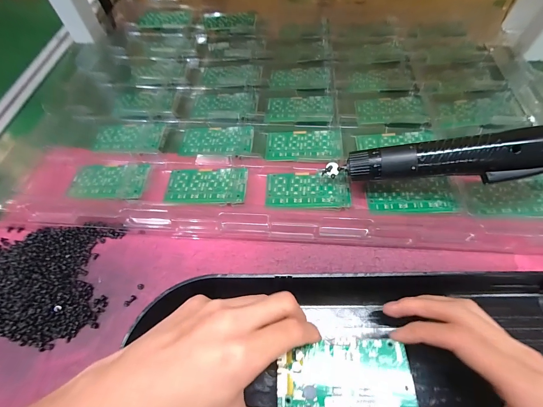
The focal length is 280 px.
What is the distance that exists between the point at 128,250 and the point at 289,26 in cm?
48.2

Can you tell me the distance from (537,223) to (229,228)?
0.32m

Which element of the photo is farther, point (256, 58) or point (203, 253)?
point (256, 58)

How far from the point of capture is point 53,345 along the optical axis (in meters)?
0.25

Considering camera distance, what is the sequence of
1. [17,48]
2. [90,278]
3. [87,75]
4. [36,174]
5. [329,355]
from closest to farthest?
[329,355]
[90,278]
[36,174]
[87,75]
[17,48]

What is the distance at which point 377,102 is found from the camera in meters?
0.40

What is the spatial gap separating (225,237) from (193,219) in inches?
1.68

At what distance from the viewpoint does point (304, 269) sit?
279 mm

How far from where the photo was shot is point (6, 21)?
0.87 meters

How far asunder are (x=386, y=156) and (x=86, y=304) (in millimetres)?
321

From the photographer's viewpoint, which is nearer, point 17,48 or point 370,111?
point 370,111

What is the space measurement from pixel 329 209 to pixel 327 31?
1.083ft

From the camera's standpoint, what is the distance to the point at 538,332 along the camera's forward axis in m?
0.24

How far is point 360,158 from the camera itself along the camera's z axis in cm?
27.9

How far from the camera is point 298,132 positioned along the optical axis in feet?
1.20

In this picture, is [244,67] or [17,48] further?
[17,48]

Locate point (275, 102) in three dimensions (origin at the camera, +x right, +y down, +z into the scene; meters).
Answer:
(0.006, -0.145, 0.399)

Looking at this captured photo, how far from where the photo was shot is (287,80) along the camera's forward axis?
42.2cm

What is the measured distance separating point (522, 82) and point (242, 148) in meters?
0.40

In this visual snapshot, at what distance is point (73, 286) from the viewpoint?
10.75 inches

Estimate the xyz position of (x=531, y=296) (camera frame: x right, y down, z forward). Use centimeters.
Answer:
(23.7, 8.5, 25.4)

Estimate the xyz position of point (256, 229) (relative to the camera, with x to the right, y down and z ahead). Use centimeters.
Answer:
(-1.6, 2.7, 29.6)

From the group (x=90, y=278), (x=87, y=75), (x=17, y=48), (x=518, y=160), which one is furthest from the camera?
(x=17, y=48)
